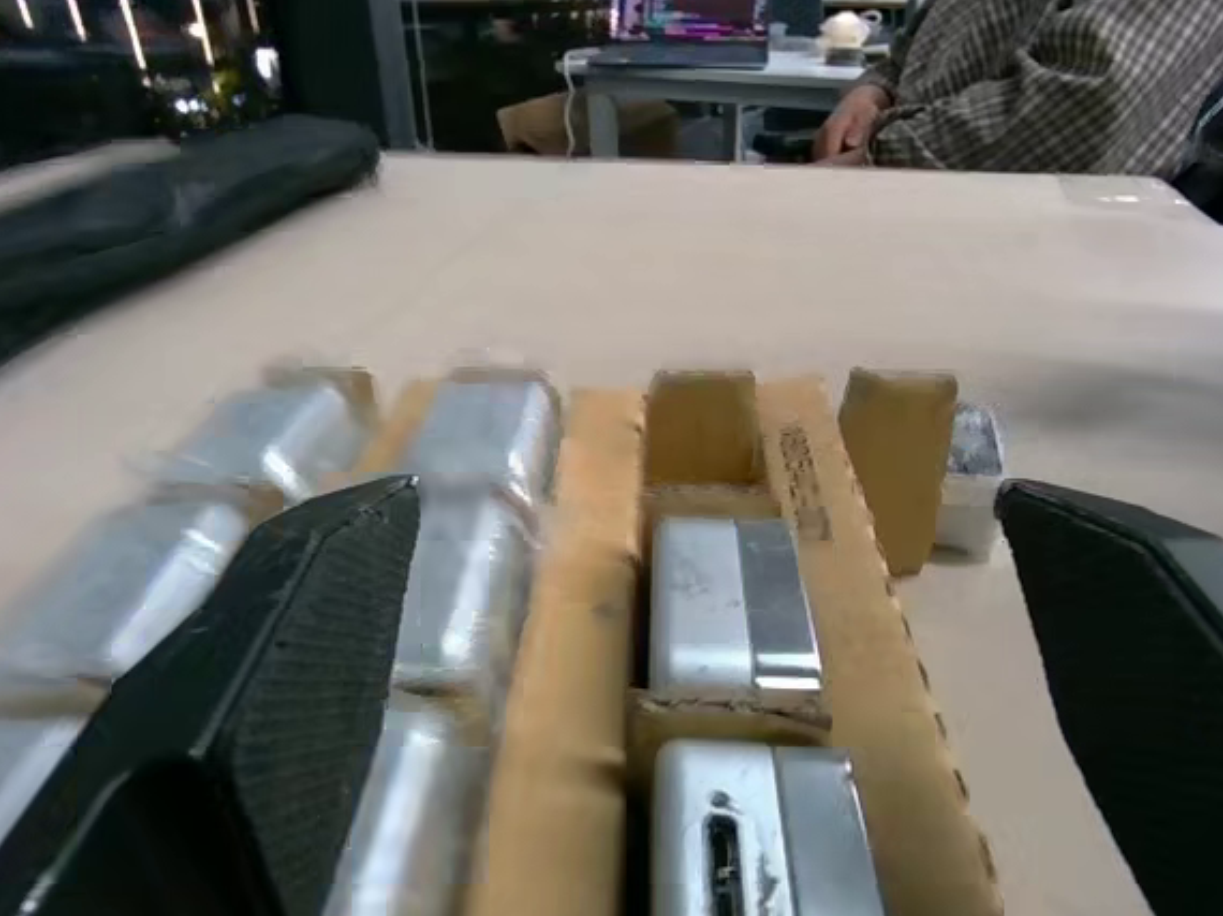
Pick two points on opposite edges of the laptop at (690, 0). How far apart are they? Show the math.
Actual size ≈ 28.4 cm
Edge pixels: (612, 0), (771, 0)
Size in the image = 771 - 612 = 159 px
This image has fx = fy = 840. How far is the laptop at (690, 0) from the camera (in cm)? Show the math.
Depth = focal length × actual size / size in the image = 840 × 28.4 / 159 = 150.0 cm
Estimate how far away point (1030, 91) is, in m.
0.71
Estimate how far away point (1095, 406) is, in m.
0.27
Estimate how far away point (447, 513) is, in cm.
14.0
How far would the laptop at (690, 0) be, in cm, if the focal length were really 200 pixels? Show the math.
Depth = focal length × actual size / size in the image = 200 × 28.4 / 159 = 35.7 cm
